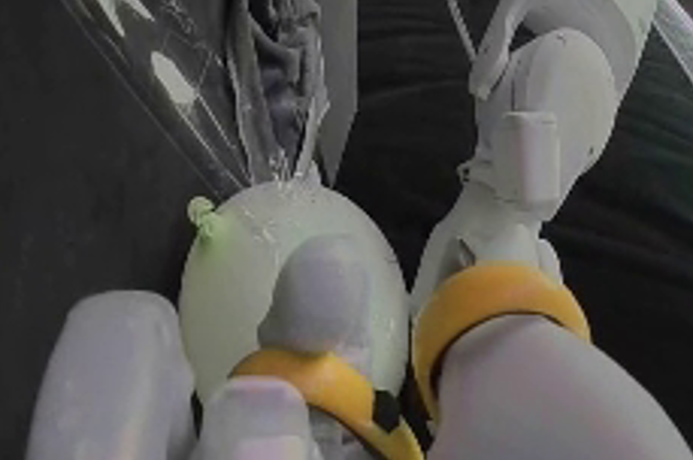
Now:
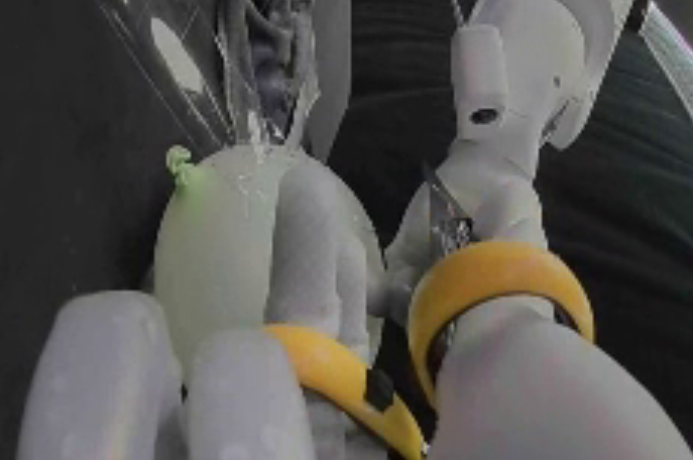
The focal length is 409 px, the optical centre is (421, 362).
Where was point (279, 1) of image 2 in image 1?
[287, 21]
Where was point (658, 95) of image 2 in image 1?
[666, 77]
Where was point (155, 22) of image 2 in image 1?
[158, 59]
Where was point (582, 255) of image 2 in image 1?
[596, 246]
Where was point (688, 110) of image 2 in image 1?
out of view
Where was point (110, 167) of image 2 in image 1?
[127, 221]
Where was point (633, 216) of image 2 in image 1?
[646, 203]
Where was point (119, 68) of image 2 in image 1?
[129, 118]
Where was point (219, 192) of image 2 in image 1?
[240, 243]
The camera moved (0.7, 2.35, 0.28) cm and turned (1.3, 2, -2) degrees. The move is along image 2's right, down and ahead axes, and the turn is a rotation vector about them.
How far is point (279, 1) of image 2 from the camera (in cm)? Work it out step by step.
Same point in image 1: (287, 21)
Lens distortion: too large to triangulate
Depth by eye: about 32.1 cm
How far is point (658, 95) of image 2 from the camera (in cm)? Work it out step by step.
Same point in image 1: (666, 77)
Lens distortion: too large to triangulate
Depth by eye: about 181.1 cm
